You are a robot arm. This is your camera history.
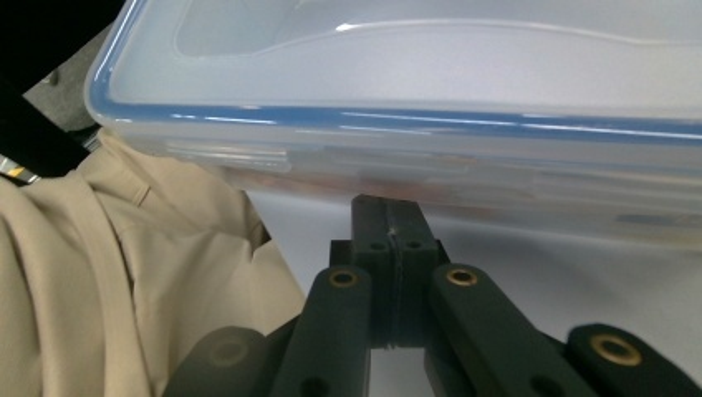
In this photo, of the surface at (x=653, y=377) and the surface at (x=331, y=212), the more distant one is the surface at (x=331, y=212).
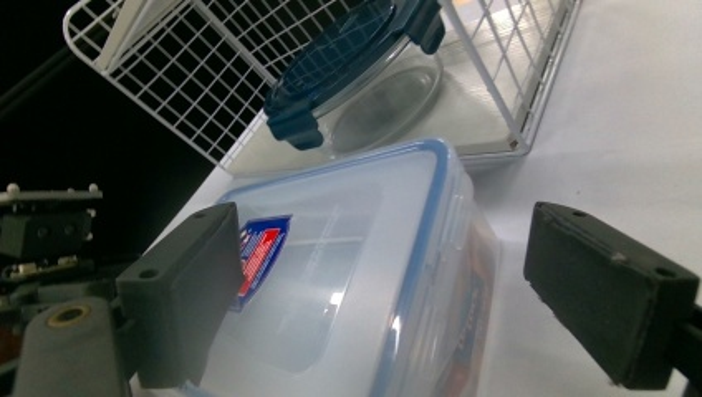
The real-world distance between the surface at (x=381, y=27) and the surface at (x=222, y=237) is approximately 8 inches.
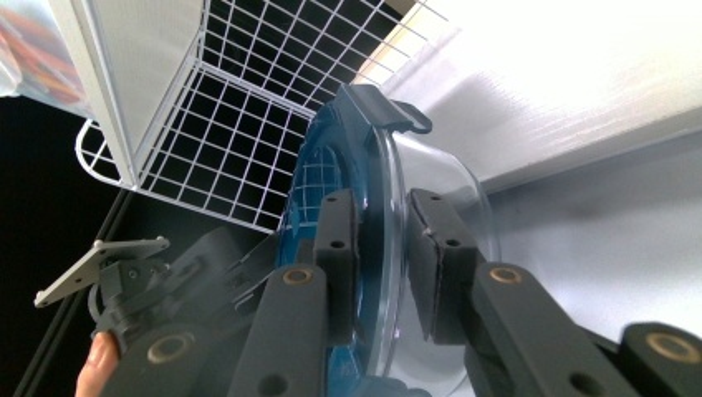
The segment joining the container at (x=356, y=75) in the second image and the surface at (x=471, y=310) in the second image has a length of 6 inches.
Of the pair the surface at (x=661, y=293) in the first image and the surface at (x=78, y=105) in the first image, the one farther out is the surface at (x=78, y=105) in the first image.
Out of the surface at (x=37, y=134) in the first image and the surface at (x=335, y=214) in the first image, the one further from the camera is the surface at (x=37, y=134) in the first image.
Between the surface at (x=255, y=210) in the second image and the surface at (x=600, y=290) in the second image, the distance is 7 inches.
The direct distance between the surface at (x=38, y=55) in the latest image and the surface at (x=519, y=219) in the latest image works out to 9 inches.
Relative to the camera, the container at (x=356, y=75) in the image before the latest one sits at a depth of 9 inches.
